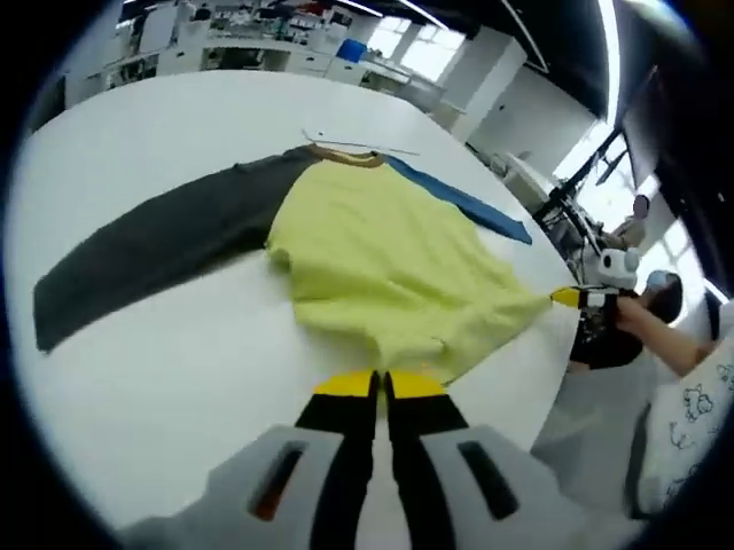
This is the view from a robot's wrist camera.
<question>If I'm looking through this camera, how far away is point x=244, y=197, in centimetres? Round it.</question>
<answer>That's 23 centimetres.</answer>
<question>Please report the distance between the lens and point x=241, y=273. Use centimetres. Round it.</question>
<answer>The camera is 19 centimetres from point x=241, y=273.</answer>
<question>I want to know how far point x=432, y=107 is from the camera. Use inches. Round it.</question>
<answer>The depth is 87 inches.</answer>
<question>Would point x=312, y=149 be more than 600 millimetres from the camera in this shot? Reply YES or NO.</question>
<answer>NO</answer>
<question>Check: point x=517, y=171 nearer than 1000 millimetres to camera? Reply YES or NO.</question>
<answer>NO</answer>
